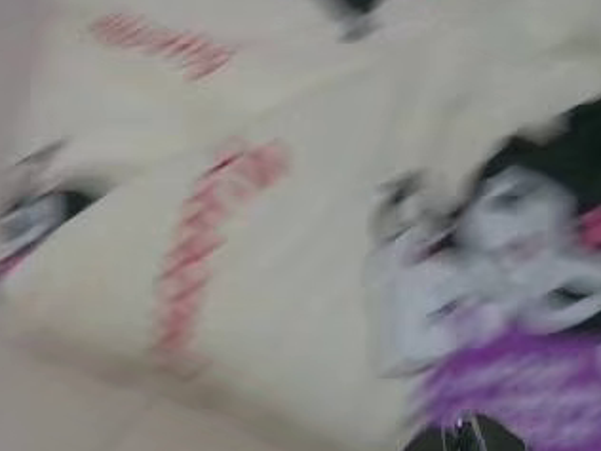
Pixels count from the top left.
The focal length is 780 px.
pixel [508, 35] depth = 496 mm
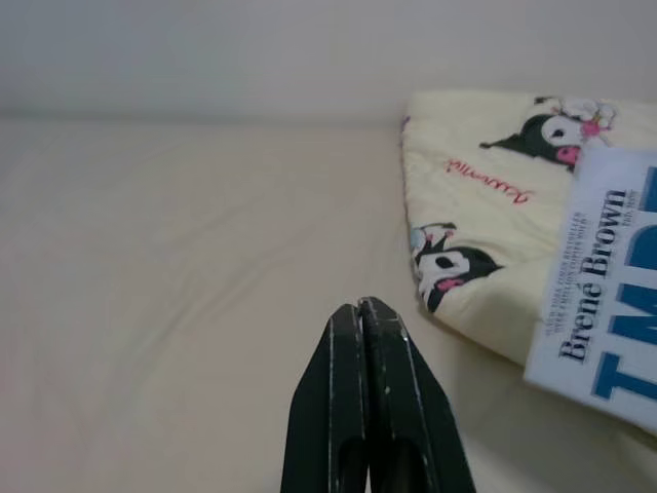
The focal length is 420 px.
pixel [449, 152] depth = 705 mm
